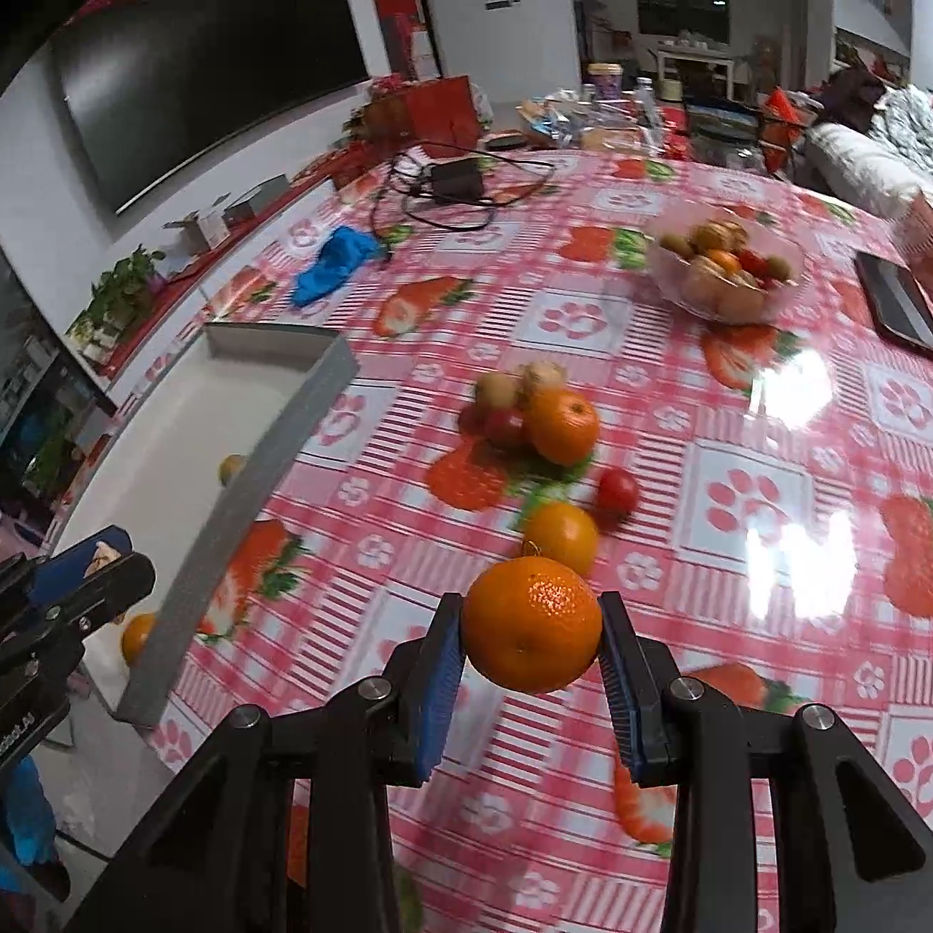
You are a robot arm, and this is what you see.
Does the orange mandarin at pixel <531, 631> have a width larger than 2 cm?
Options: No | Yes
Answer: Yes
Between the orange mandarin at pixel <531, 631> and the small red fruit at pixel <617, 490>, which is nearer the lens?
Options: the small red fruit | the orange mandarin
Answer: the orange mandarin
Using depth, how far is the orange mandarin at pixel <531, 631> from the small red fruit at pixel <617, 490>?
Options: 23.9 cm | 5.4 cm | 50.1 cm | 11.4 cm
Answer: 11.4 cm
